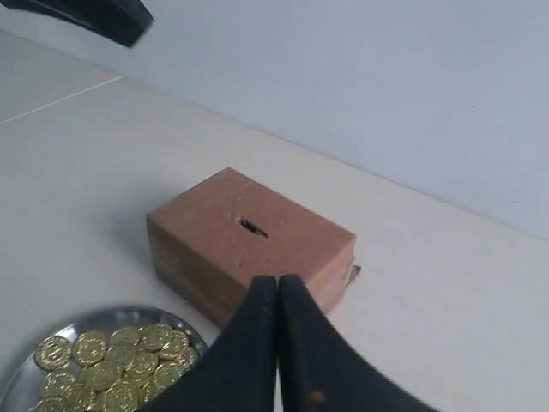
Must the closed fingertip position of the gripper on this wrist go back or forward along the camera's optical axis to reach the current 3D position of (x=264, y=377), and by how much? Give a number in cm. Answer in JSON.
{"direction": "back", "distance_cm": 5.0}

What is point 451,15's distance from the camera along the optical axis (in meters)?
0.533

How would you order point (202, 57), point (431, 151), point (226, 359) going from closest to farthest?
point (226, 359) < point (431, 151) < point (202, 57)

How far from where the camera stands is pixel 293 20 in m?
0.655

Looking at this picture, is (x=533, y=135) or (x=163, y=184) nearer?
(x=533, y=135)

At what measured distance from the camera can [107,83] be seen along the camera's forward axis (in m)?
0.961

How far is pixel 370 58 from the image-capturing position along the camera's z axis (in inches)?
24.48

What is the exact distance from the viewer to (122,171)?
70.5 centimetres

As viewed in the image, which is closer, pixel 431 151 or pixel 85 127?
pixel 431 151

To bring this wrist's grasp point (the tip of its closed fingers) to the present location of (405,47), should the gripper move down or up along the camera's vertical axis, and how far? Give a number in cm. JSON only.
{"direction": "up", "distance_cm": 23.0}

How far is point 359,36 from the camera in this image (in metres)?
0.613

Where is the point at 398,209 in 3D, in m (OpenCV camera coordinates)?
(0.195, 0.029, 0.659)

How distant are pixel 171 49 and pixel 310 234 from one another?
22.11 inches

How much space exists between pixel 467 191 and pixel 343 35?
0.987 feet

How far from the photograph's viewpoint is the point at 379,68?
0.623 m

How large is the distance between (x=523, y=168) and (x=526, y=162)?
0.033 ft

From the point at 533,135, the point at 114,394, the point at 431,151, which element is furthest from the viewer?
the point at 431,151

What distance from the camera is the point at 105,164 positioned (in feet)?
2.357

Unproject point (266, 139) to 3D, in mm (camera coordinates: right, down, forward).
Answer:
(-13, -97, 805)

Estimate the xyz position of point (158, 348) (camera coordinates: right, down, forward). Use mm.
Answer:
(-120, 165, 443)

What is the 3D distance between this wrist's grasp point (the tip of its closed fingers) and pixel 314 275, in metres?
0.292

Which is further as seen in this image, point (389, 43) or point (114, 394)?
point (389, 43)

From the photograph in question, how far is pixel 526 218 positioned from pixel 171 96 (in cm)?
70.7

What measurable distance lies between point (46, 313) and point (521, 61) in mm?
633

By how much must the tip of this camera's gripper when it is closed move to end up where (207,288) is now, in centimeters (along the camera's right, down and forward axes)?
(-7.1, 7.0, 32.6)

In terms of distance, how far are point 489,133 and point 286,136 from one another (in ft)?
1.122

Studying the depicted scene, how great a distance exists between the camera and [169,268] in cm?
48.6
